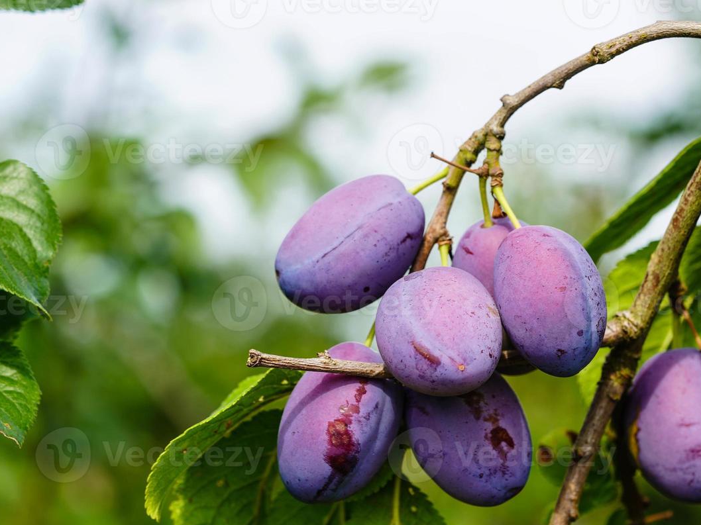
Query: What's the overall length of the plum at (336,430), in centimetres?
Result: 4.7 cm
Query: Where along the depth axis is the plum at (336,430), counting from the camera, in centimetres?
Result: 34.7 cm
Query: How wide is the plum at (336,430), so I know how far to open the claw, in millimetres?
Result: 32 mm
